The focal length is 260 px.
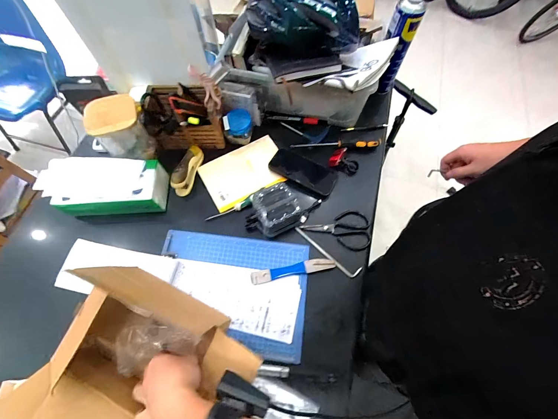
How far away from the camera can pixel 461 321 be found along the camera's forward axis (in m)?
0.460

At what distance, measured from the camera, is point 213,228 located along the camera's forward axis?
590 mm

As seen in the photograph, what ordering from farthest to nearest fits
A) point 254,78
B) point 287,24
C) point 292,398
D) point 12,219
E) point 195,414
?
point 12,219 → point 254,78 → point 287,24 → point 292,398 → point 195,414

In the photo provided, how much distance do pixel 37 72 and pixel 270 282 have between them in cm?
210.8

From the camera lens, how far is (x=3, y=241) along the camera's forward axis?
1471 millimetres

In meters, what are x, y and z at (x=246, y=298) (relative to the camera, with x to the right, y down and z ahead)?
(-0.066, 0.179, 0.527)

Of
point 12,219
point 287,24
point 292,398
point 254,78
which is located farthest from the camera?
point 12,219

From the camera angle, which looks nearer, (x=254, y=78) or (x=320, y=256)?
(x=320, y=256)

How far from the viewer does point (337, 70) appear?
0.562m

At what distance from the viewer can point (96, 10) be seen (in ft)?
1.976

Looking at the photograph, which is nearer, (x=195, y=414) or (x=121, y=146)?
(x=195, y=414)

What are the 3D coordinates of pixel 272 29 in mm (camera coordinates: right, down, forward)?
(-15, -391, 569)

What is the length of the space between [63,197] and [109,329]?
11.33 inches

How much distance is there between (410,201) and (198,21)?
5.279 ft

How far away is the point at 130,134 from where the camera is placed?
1.821 feet

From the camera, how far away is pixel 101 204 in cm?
55.2

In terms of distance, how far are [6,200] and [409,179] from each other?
2.524 m

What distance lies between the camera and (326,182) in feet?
2.168

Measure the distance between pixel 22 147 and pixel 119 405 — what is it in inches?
85.38

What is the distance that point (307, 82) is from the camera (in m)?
0.560

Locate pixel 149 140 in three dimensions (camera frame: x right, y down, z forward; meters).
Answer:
(-0.300, -0.161, 0.605)

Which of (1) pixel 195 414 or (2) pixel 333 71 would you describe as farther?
(2) pixel 333 71

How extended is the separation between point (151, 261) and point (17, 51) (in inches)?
72.84
